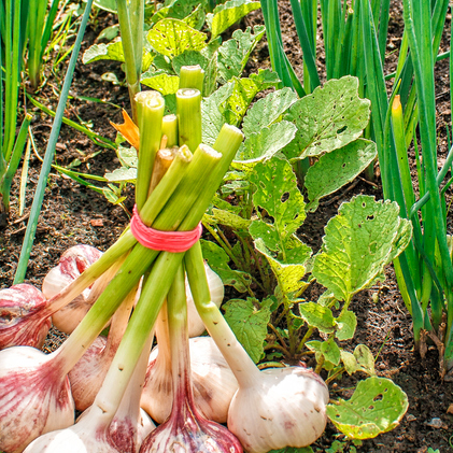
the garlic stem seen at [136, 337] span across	1.0 centimeters
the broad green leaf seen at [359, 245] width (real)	3.4 centimeters
